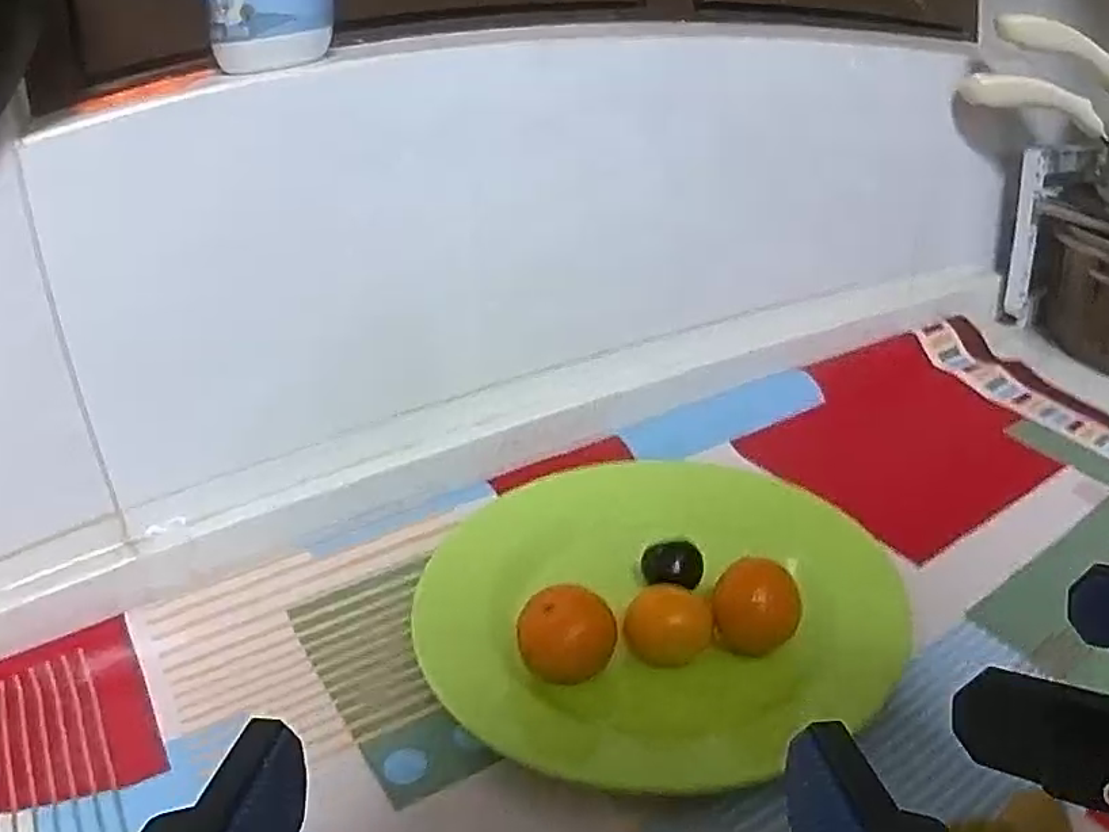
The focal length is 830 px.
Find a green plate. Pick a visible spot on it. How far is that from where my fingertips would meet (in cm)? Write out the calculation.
Where the fingertips would meet: pixel (543, 734), depth: about 13.1 cm
Green plate: pixel (708, 725), depth: about 31.4 cm
Ahead = object depth - fingertip depth = 31.4 - 13.1 = 18.3 cm
Right of the fingertips: about 6.4 cm
Down from the fingertips: about 4.7 cm
Straight-line distance = sqrt(ahead^2 + right^2 + down^2) = sqrt(18.3^2 + 6.4^2 + 4.7^2) = 19.9 cm
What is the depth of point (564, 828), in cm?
28.5
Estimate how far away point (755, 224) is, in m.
0.496
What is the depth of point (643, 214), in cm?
45.1
